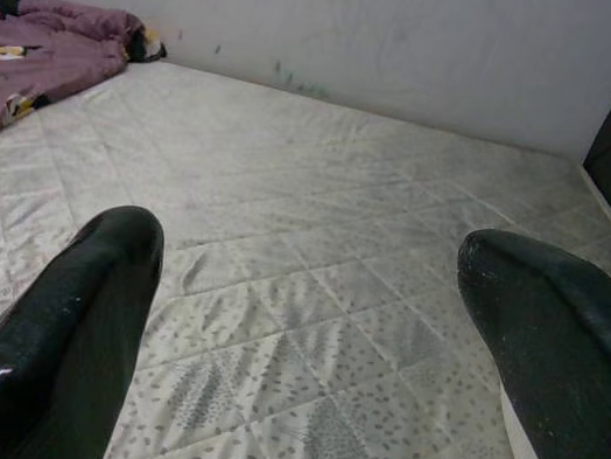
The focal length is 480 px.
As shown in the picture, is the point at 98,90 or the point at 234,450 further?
the point at 98,90

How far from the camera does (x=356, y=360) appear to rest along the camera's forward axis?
0.58 m

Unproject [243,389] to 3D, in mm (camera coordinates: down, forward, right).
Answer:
(173, 516, -68)

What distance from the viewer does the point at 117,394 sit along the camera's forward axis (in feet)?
0.27

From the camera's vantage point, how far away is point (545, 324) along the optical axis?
0.08 m

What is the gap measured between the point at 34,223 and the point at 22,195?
8.1cm

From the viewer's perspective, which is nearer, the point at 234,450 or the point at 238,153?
the point at 234,450

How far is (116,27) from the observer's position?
1.25m

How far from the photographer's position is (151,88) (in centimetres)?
118.0

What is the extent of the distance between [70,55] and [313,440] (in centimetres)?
114.8

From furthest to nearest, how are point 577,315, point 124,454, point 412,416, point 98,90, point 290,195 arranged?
point 98,90
point 290,195
point 412,416
point 124,454
point 577,315

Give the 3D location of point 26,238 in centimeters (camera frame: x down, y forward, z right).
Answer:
(1.3, 64.6, -39.3)

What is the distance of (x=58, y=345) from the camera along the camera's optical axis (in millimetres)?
60

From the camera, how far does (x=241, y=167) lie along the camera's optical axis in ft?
3.02

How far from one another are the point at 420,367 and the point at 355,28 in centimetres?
93.9

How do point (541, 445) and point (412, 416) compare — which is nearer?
point (541, 445)

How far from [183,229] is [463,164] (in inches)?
27.45

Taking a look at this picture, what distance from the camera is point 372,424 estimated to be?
51.2 centimetres

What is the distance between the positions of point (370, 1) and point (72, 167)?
829 millimetres

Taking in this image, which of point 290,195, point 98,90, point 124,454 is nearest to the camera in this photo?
point 124,454

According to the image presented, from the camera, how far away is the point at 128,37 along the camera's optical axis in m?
1.27

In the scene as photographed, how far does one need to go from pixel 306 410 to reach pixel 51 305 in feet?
1.58

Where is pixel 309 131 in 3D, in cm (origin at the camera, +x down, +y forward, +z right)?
(-23.5, 112.2, 0.8)
